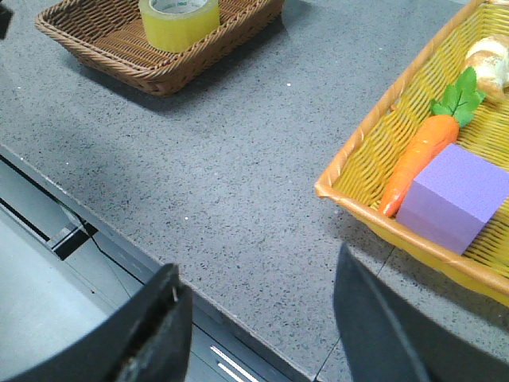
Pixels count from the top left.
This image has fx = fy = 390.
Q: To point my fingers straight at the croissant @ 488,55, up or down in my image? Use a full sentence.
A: In image space, the end effector points at the croissant @ 488,55 after moving up.
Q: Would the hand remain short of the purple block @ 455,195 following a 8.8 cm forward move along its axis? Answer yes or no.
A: Yes.
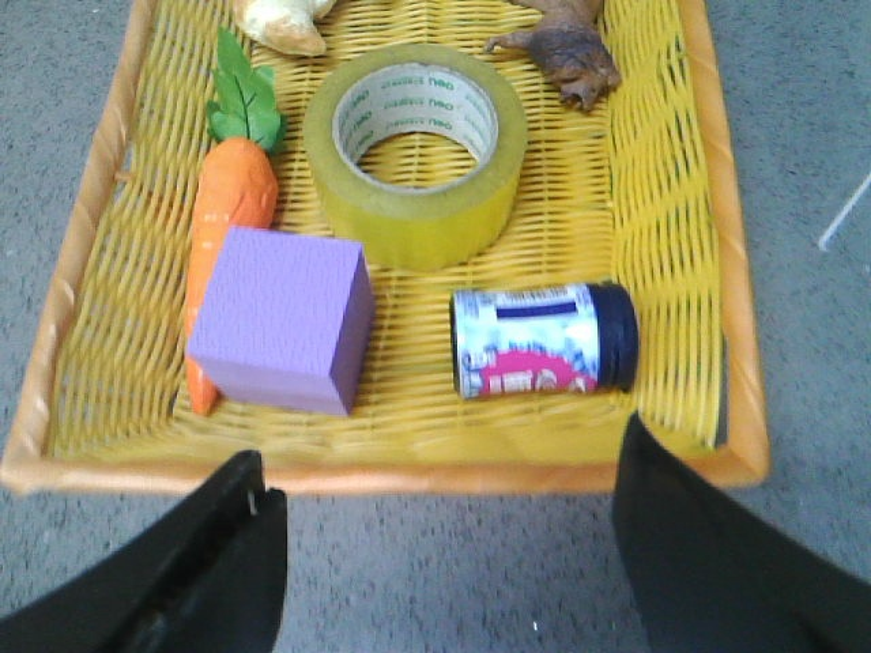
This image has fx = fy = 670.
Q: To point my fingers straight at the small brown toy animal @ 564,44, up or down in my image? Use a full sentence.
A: In image space, the end effector points at the small brown toy animal @ 564,44 after moving up.
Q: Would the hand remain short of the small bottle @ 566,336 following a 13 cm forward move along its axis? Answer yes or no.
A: Yes.
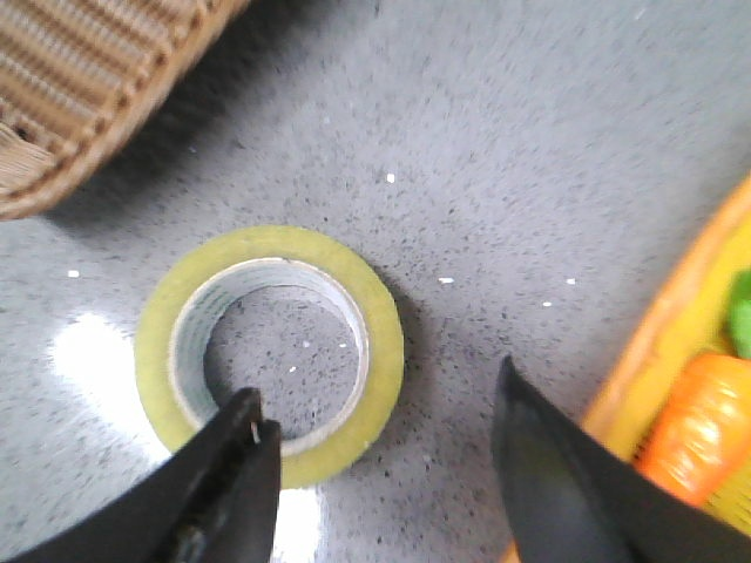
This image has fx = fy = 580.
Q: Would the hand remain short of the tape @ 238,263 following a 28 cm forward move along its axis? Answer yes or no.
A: No.
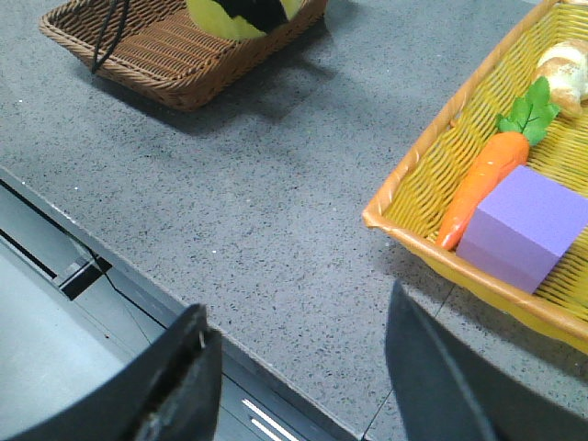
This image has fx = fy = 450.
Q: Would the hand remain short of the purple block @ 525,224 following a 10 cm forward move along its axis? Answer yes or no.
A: Yes.
